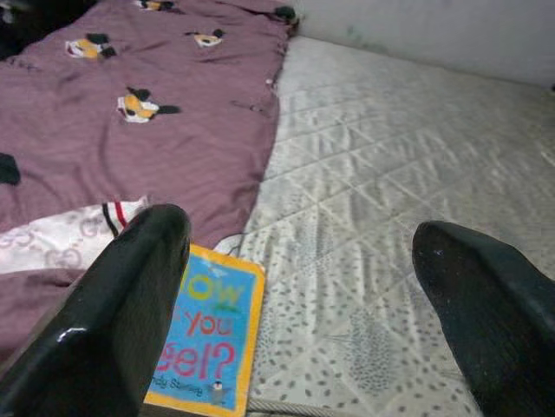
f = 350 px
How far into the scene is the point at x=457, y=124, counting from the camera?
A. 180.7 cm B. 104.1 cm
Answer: B
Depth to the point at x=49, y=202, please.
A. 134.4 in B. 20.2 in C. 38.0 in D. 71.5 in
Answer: B
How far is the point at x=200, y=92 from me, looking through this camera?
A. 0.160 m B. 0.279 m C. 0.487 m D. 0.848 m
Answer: D
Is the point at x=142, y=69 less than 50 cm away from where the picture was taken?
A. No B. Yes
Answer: A
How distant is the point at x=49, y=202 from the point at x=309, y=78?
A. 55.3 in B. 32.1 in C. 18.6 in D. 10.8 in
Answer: B
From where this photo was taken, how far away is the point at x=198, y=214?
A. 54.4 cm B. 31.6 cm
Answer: A
